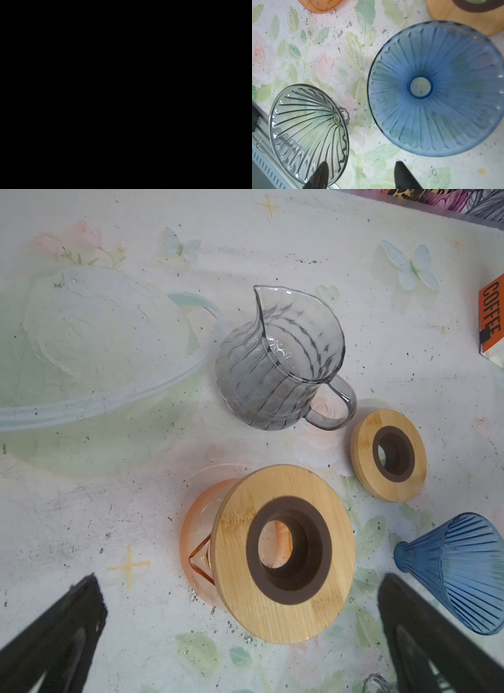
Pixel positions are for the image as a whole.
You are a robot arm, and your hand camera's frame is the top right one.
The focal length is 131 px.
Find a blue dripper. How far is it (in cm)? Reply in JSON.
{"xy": [438, 87], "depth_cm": 14.6}
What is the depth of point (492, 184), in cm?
15.4
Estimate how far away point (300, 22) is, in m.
0.235
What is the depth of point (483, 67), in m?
0.091
